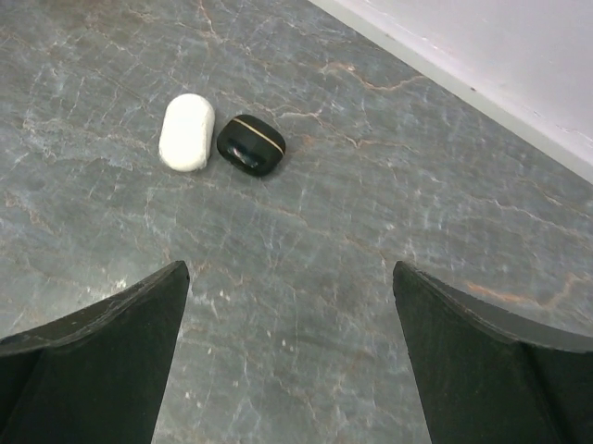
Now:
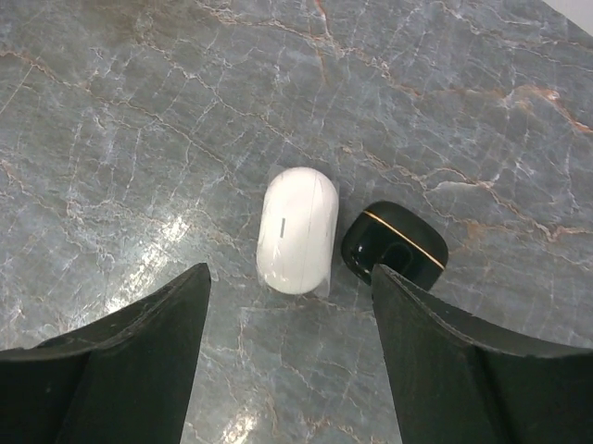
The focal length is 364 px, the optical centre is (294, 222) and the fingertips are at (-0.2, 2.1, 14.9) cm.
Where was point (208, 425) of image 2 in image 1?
[117, 269]
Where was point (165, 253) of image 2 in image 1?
[94, 153]
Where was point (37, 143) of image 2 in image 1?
[6, 83]
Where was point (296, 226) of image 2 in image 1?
[184, 124]
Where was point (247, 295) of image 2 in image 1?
[153, 179]
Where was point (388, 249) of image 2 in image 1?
[247, 140]
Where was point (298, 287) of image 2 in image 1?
[186, 165]
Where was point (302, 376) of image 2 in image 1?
[191, 234]
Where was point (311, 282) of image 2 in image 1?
[195, 162]
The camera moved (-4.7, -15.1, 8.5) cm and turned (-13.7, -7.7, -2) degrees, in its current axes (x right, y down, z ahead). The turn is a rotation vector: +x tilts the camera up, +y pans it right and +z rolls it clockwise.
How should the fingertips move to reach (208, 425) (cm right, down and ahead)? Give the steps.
Match in image 1: (117, 269)
Lens distortion: small
Corrected for the turn = (117, 269) rotated by (13.7, 7.7, 2) degrees = (174, 176)
Parallax in y = 176 - 425 = -249 px
Pixels from centre = 176 - 222 = -46 px
Depth = (focal length * move down - pixels from centre * move ahead) / parallax = (364 * (-15.1) - (-46) * 8.5) / (-249) = (-5496.4 - (-391)) / (-249) = -5105.4 / (-249) = 20.5 cm
Right of the camera ~ -5.0 cm
Down from the camera ~ 11.6 cm
From the fingertips = (right, down, depth) - fingertips = (-5.0, 11.6, 20.5) - (-0.2, 2.1, 14.9) = (-4.8, 9.5, 5.6) cm
Between the fingers? no
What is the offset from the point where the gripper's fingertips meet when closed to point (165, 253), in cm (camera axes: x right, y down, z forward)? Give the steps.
Match in image 1: (94, 153)
Lens distortion: small
Corrected for the turn = (94, 153) rotated by (13.7, 7.7, 2) degrees = (145, 58)
Parallax in y = 58 - 253 = -195 px
Pixels from centre = 58 - 222 = -164 px
Depth = (focal length * move down - pixels from centre * move ahead) / parallax = (364 * (-15.1) - (-164) * 8.5) / (-195) = (-5496.4 - (-1394)) / (-195) = -4102.4 / (-195) = 21.0 cm
Right of the camera = (x - centre x) * depth / focal length = (165 - 294) * 21.0 / 364 = -7.4 cm
Down from the camera = (y - centre y) * depth / focal length = (253 - 222) * 21.0 / 364 = 1.8 cm
From the fingertips = (right, down, depth) - fingertips = (-7.4, 1.8, 21.0) - (-0.2, 2.1, 14.9) = (-7.2, -0.3, 6.1) cm
Between the fingers? no
